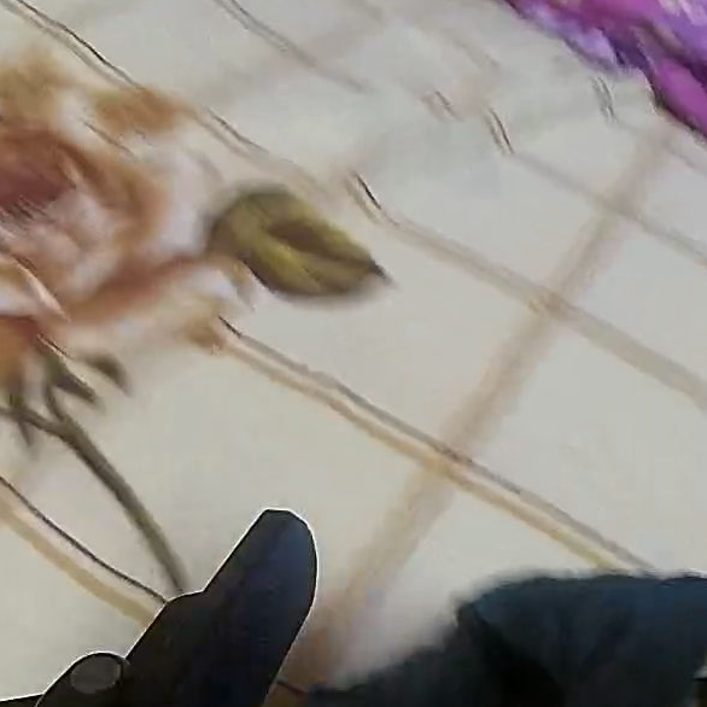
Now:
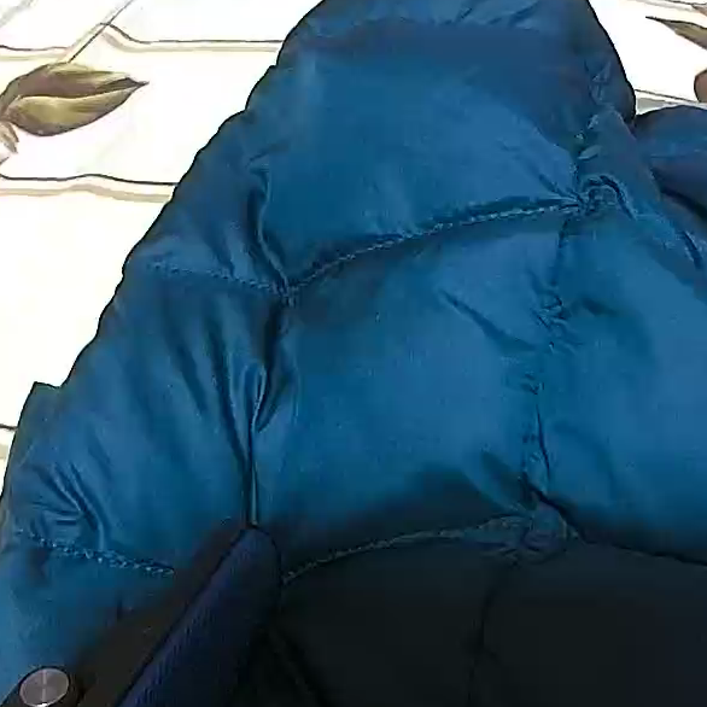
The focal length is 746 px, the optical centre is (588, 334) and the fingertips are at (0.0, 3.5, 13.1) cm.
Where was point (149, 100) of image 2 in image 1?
[393, 305]
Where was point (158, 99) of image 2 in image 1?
[403, 308]
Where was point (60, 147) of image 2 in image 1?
[296, 322]
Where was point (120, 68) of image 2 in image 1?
[362, 239]
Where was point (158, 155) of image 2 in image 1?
[404, 389]
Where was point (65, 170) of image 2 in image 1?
[302, 357]
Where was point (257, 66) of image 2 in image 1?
[506, 313]
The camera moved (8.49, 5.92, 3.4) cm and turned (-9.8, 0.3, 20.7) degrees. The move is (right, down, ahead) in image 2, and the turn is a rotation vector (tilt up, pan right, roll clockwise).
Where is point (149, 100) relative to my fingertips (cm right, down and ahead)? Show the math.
Match in image 1: (393, 305)
Lens distortion: too large to triangulate
Depth by eye ≈ 23.6 cm
Right of the camera ≈ -16.6 cm
Down from the camera ≈ -8.8 cm
From the fingertips = (right, down, depth) - fingertips = (-16.6, -8.8, 23.6) - (0.0, 3.5, 13.1) = (-16.6, -12.3, 10.5) cm
Between the fingers? no
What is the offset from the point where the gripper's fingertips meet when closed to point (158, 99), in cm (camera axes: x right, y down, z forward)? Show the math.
Match in image 1: (403, 308)
Lens distortion: too large to triangulate
Depth by eye ≈ 23.7 cm
Right of the camera ≈ -16.2 cm
Down from the camera ≈ -8.9 cm
From the fingertips = (right, down, depth) - fingertips = (-16.2, -8.9, 23.7) - (0.0, 3.5, 13.1) = (-16.2, -12.4, 10.6) cm
Between the fingers? no
